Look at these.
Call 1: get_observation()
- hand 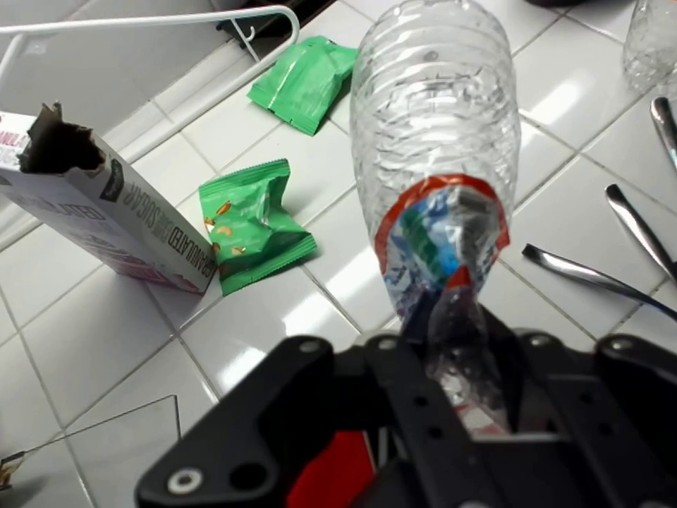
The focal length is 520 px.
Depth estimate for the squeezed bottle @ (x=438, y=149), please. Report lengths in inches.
Approx. 6.2 in.

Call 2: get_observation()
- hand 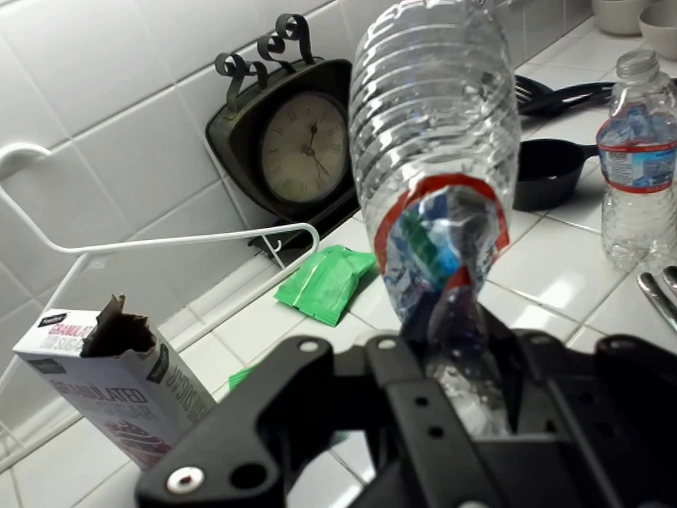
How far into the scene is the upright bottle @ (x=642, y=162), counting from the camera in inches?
Approx. 15.2 in.

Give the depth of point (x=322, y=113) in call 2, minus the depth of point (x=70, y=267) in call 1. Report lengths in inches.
4.0 in.

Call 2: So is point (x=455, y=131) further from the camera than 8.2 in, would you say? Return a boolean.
False

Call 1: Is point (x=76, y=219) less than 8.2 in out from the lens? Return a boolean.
False

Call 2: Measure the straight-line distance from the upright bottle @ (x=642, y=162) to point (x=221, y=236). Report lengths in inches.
Approx. 16.6 in.

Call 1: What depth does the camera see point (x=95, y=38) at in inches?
Approx. 19.5 in.

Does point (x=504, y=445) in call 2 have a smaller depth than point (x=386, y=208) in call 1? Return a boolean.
True

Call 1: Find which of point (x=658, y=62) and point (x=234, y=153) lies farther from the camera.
Point (x=234, y=153).

